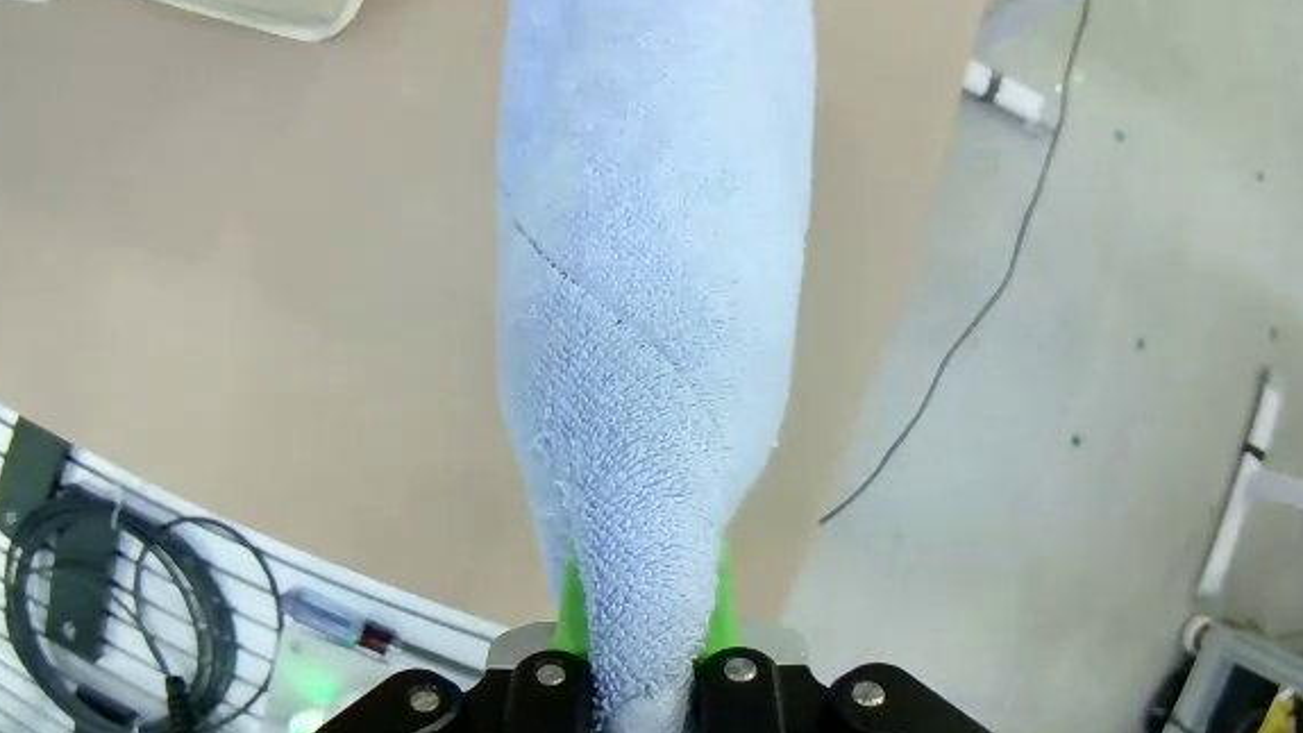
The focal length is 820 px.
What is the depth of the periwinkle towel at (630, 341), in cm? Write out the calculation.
Actual size ≈ 4.9 cm
Endpoints: (501, 335), (793, 349)
Size in the image = √((793 − 501)² + (349 − 335)²) = 292 px
Depth = focal length × actual size ÷ size in the image = 820 × 4.9 ÷ 292 = 13.8 cm
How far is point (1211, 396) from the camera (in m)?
1.485
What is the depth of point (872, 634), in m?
1.420
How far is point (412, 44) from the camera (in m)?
0.449
